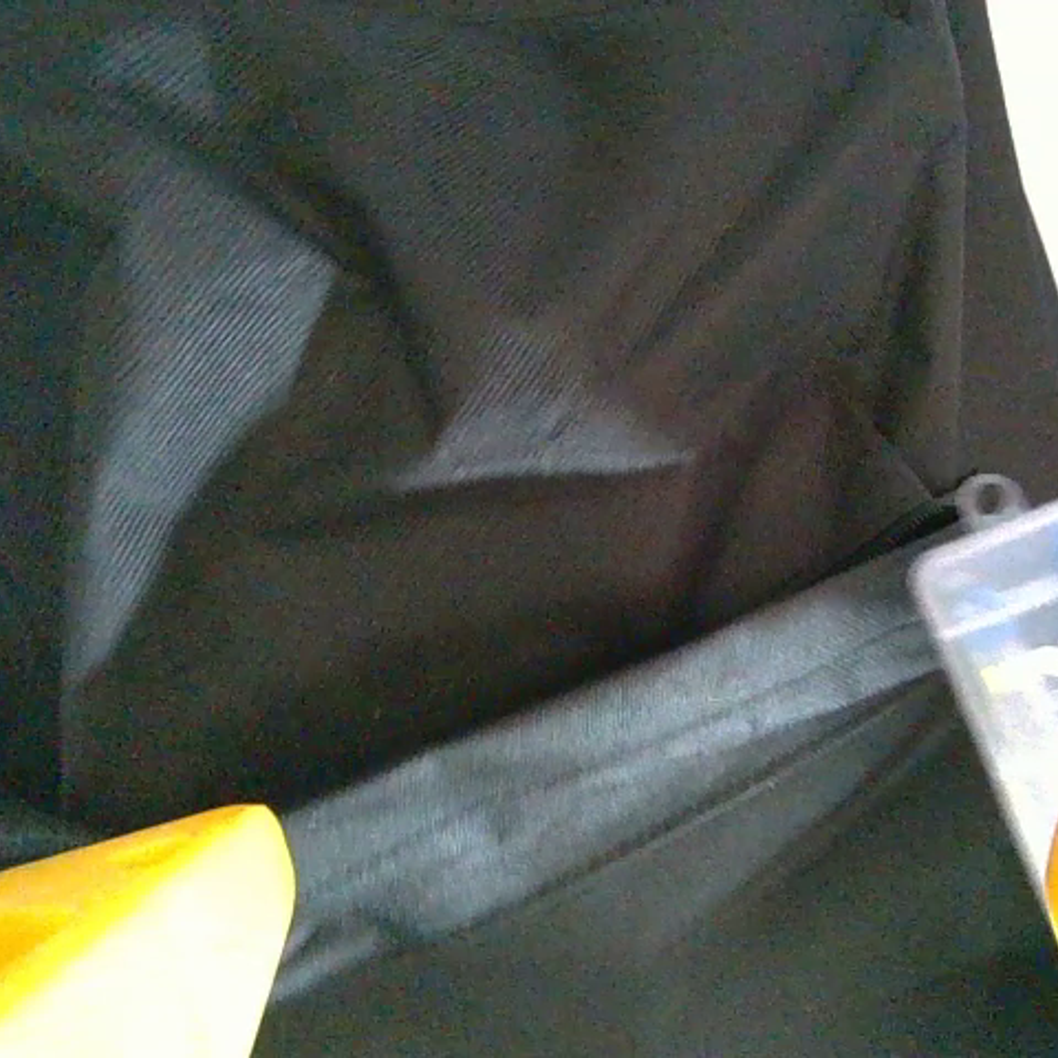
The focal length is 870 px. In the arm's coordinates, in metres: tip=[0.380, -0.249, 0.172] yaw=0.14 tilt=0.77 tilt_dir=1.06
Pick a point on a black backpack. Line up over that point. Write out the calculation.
Black backpack: at (472, 395)
Going straight down, the gripper lands at: (470, 764)
Offset right in the picture: about -0.003 m
Offset up in the picture: about 0.065 m
Picture right, in the arm's axes = (cos(yaw), sin(yaw)) = (cos(0.14), sin(0.14)) = (0.990, 0.140)
Picture up, in the arm's axes = (-sin(yaw), cos(yaw)) = (-0.140, 0.990)
Move = offset right * picture right + offset up * picture up = -0.003 * (0.990, 0.140) + 0.065 * (-0.140, 0.990) = (-0.012, 0.064) m
Goal = tip + move = (0.380, -0.249) + (-0.012, 0.064) = (0.368, -0.185) m
Length of the move = sqrt((-0.012)^2 + 0.064^2) = 0.065 m
Lined up before moving (within 0.02 m)? 0.065 >= 0.02, so no
